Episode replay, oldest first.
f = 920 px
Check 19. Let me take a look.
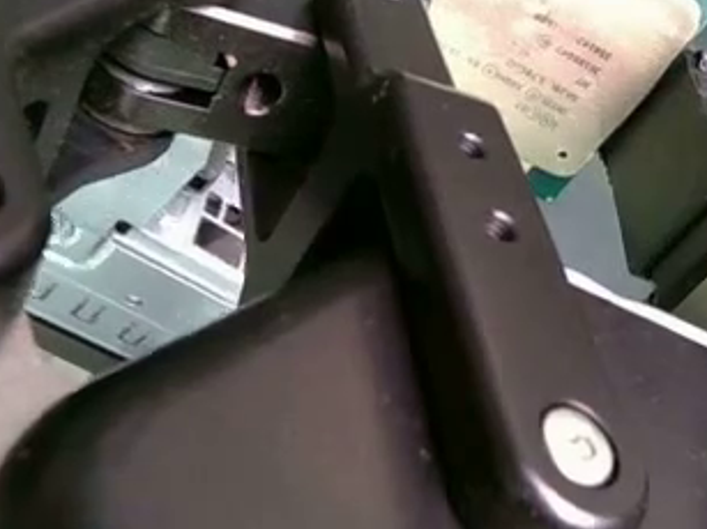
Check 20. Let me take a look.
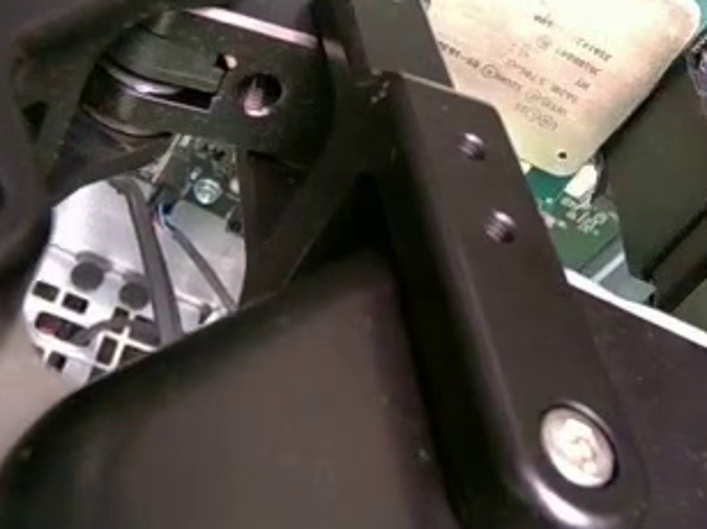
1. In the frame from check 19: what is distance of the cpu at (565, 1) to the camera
Looks like 137 millimeters.
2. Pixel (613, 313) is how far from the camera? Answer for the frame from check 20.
The camera is 92 millimeters from pixel (613, 313).
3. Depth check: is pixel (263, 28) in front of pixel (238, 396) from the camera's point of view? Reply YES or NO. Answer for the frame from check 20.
NO
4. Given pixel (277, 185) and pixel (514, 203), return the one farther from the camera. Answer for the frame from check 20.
The more distant is pixel (277, 185).
